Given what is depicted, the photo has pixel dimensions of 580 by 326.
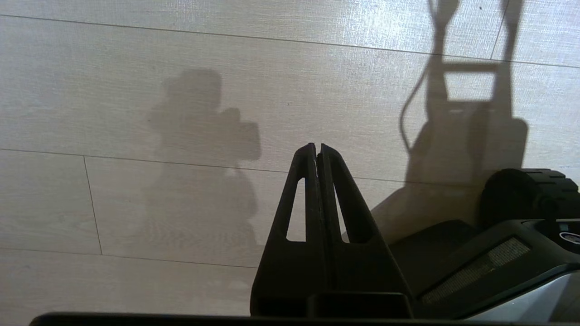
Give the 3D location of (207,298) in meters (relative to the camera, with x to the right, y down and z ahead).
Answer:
(-0.167, 0.264, 0.579)

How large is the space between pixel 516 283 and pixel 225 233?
1.350 ft

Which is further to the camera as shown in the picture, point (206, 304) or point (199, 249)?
point (206, 304)

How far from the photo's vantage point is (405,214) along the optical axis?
1.649 ft

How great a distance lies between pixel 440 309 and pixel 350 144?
0.817ft

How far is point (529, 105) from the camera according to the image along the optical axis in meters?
0.435

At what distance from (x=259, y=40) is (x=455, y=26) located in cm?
26.6

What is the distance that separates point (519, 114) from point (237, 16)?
43.7 centimetres

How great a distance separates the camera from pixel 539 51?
408 mm

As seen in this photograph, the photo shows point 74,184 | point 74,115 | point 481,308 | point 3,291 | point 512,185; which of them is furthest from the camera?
point 3,291

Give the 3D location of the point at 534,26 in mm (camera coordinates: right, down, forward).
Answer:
(328, -187, 397)

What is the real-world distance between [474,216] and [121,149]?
597 mm

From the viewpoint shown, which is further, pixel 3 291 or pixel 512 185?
pixel 3 291

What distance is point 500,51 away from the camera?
40.8 centimetres

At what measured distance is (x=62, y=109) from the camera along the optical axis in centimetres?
44.3

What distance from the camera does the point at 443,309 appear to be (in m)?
0.294

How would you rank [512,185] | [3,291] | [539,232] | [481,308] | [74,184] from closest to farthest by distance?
[481,308]
[539,232]
[512,185]
[74,184]
[3,291]

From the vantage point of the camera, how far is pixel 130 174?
1.580ft

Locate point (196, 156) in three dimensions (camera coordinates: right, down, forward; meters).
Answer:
(-0.151, -0.014, 0.468)

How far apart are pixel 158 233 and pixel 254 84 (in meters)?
0.318

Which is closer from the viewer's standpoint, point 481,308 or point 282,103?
point 481,308

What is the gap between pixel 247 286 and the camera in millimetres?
565

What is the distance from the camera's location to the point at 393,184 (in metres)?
0.483
